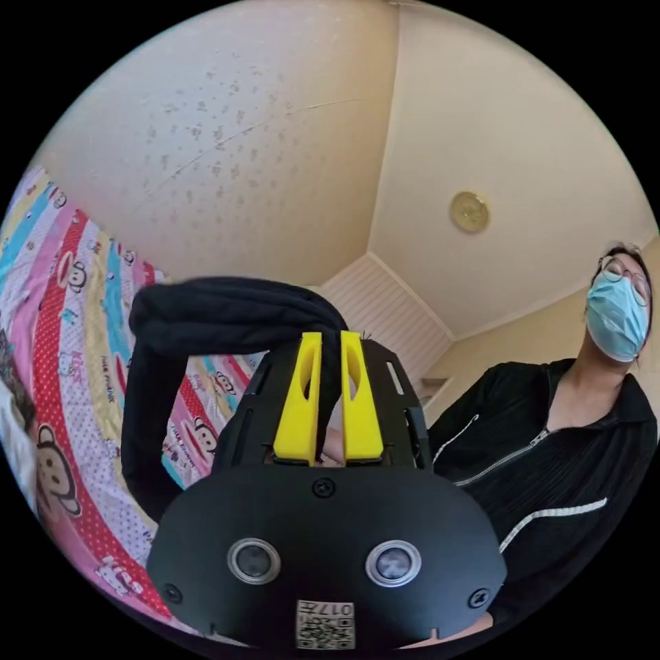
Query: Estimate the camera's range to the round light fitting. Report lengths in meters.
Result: I'd say 1.36 m.
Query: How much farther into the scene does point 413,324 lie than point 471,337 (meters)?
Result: Looks like 0.70 m.
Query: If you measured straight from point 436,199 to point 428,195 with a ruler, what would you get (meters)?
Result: Approximately 0.10 m.
